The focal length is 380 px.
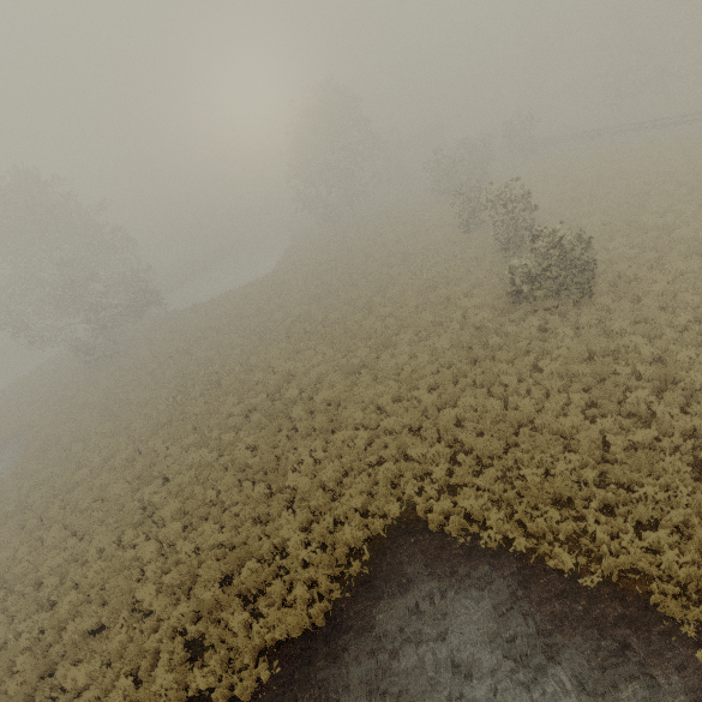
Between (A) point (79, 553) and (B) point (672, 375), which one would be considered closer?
(B) point (672, 375)

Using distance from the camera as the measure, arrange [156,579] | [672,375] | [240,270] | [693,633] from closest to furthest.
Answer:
[693,633], [672,375], [156,579], [240,270]

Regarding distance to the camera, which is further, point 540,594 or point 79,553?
point 79,553

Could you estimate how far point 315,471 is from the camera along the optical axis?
1265cm

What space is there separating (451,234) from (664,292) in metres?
15.3

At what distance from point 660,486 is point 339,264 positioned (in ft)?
91.8

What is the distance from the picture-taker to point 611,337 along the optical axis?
12.9 meters

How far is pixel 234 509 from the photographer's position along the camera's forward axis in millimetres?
12192

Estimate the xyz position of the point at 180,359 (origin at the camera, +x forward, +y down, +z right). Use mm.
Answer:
(27711, 624, -12501)

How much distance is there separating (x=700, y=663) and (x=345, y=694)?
598 cm

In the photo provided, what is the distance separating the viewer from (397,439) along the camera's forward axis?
12374 millimetres

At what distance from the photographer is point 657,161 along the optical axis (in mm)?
23878

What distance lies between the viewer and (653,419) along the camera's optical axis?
9.77m

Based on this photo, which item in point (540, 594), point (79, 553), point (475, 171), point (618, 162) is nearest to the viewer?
point (540, 594)

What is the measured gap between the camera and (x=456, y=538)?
30.0 feet

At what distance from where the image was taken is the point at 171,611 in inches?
390

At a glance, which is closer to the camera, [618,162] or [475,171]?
[618,162]

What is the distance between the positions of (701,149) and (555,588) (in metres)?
27.9

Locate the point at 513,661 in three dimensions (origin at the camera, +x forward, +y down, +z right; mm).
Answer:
(6906, 5602, 2906)

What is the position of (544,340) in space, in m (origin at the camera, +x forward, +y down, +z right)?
(14.25, -0.39, 7.03)
